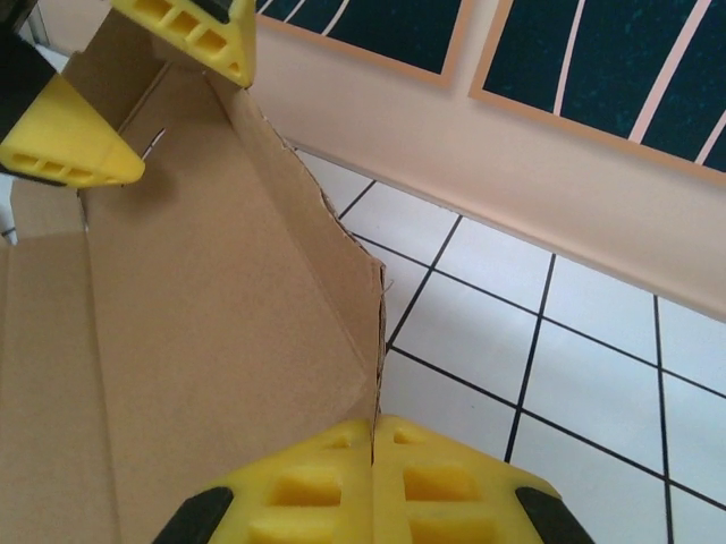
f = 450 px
As far as I can tell, point (655, 439) is 30.8 centimetres from the camera.
Point (509, 282) has a depth from the camera of 40.2 centimetres.
The range from the camera to point (254, 517) is 5.7 centimetres.
A straight line from point (655, 439) to point (472, 441) would be 13.6 centimetres long.
The camera sees point (335, 138) at a depth of 52.1 centimetres.
From where the picture was taken, point (415, 105) is about 46.2 centimetres away.
Along the camera's viewing axis, point (70, 424) is 24.3 centimetres out.
